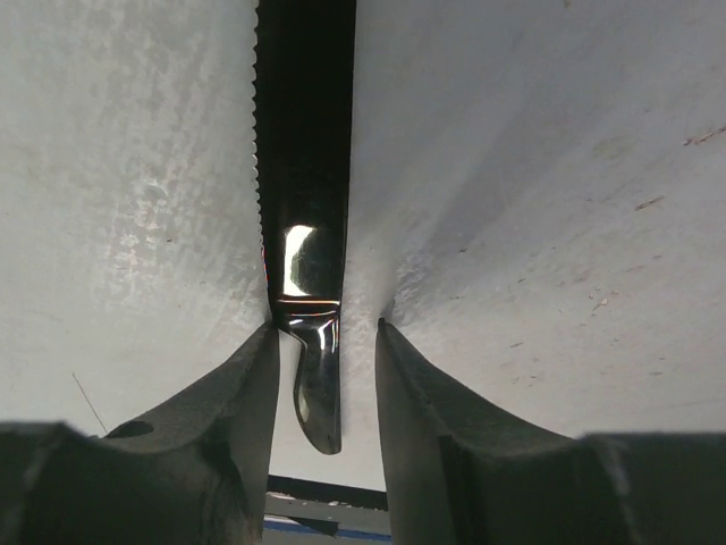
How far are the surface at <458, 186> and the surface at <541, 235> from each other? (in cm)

2.8 centimeters

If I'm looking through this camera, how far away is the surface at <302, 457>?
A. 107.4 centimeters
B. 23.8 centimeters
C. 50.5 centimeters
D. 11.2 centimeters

B

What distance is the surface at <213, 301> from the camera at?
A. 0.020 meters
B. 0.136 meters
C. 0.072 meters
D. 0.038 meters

B

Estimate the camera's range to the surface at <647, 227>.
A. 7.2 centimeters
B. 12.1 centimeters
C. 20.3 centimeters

B

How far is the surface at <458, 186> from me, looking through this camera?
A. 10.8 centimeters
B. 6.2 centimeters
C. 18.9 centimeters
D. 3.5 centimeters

A

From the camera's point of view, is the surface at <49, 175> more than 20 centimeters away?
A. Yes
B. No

B

